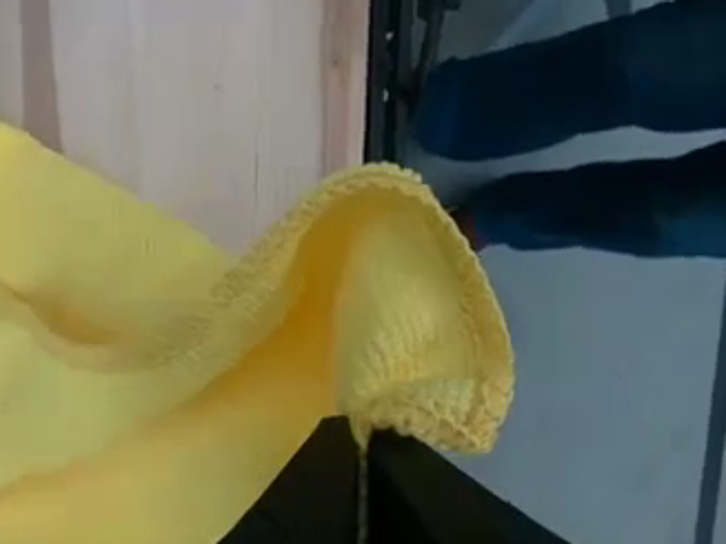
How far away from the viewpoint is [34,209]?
0.259 m

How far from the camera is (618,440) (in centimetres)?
151.1

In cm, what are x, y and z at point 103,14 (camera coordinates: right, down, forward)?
(-9.8, -9.7, 26.8)

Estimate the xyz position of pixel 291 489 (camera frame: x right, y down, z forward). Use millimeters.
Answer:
(-8, 24, 77)

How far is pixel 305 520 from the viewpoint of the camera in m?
0.069

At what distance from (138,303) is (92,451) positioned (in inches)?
2.59

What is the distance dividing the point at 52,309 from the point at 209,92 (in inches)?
4.22

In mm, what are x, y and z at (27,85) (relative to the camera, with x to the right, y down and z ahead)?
(-123, -68, 256)

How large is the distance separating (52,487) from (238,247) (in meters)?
0.121

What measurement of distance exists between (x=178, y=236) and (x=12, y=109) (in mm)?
76

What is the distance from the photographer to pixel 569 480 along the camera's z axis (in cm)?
145.0

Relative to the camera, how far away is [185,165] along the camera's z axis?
28.8 cm

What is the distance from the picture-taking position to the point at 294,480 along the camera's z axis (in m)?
0.080

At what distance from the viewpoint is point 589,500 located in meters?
1.487

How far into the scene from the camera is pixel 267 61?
30.3 cm

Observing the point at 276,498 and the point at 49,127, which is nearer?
the point at 276,498

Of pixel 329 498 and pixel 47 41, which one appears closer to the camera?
pixel 329 498

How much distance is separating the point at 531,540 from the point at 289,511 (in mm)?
23

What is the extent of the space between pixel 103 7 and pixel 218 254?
0.103m

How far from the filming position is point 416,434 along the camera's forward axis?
10.2 cm
